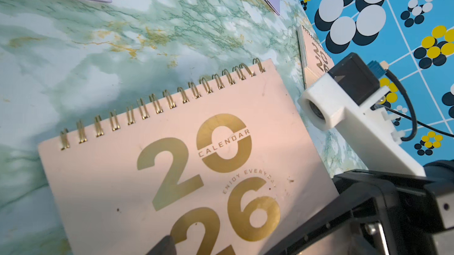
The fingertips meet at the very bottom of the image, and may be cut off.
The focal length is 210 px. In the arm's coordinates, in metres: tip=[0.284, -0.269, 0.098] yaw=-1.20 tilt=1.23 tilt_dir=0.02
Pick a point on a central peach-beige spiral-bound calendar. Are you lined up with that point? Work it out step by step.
Central peach-beige spiral-bound calendar: pixel (107, 199)
Where the gripper would land if it went straight down: (208, 254)
Offset right in the picture ~ -0.055 m
Offset up in the picture ~ 0.024 m
Picture right, in the arm's axes = (cos(yaw), sin(yaw)) = (cos(-1.20), sin(-1.20)) = (0.362, -0.932)
Picture up, in the arm's axes = (-sin(yaw), cos(yaw)) = (0.932, 0.362)
Move = offset right * picture right + offset up * picture up = -0.055 * (0.362, -0.932) + 0.024 * (0.932, 0.362) = (0.002, 0.060) m
Target = tip + move = (0.284, -0.269) + (0.002, 0.060) = (0.286, -0.209) m
Distance to move = sqrt(0.002**2 + 0.060**2) = 0.060 m
Lined up (within 0.02 m)? 0.060 >= 0.02, so no
